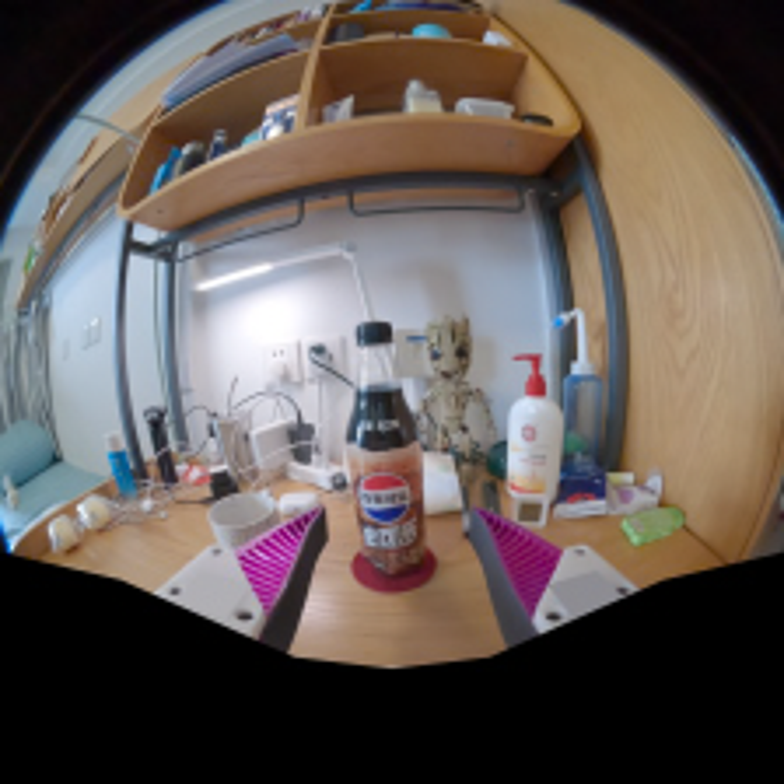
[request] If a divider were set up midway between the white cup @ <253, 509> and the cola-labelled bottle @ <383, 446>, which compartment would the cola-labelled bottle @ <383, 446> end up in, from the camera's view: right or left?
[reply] right
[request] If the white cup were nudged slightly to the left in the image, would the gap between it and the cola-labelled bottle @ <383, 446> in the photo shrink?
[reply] no
